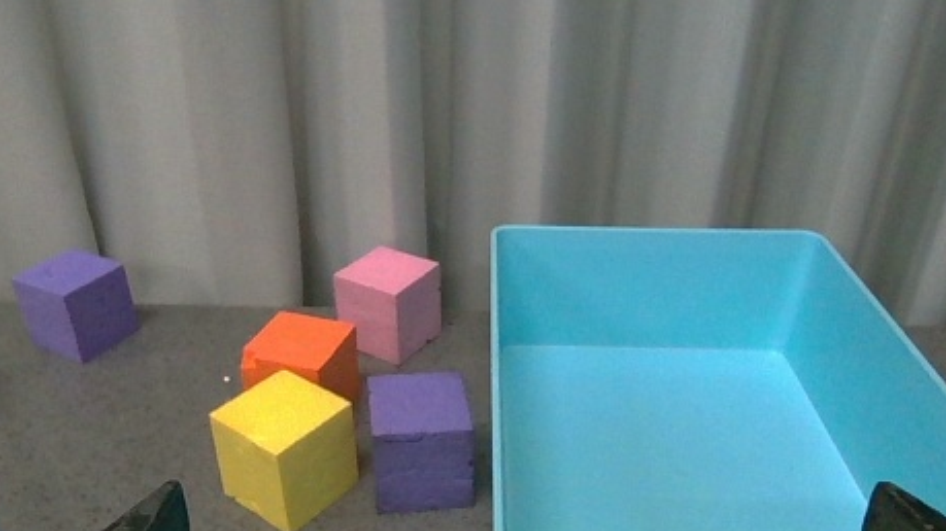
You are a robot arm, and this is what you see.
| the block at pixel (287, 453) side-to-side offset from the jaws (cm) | left: 9.3 |
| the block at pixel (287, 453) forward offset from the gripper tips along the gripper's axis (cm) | 27.5 |
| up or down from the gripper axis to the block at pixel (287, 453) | down |
